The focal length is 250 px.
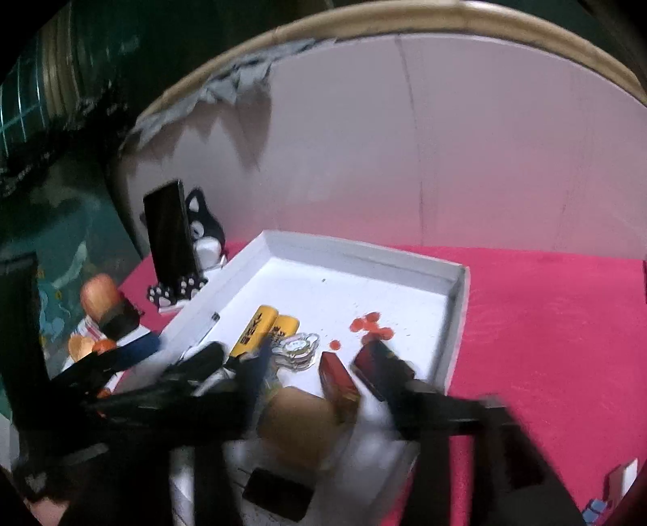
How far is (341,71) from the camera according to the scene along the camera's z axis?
0.188 metres

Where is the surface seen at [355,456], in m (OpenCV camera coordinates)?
(0.025, 0.129, 0.140)

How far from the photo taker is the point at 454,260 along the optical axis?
262 millimetres

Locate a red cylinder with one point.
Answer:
(374,363)

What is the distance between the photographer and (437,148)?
0.695 feet

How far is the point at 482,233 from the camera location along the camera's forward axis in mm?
251

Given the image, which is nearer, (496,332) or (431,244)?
(496,332)

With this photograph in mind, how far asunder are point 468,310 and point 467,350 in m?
0.044

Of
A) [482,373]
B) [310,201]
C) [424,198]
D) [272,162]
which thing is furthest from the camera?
[310,201]

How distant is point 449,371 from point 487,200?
0.198 metres

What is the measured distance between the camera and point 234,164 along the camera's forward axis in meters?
0.298

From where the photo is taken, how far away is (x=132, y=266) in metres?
0.440

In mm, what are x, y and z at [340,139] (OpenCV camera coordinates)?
(21, -145, 240)

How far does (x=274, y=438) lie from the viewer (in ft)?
0.410

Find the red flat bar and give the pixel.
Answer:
(338, 382)

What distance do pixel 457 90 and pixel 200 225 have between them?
1.175 feet

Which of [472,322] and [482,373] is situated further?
[472,322]

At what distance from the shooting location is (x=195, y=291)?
11.14 inches

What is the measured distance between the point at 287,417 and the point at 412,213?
9.67 inches

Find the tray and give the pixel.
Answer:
(453,323)
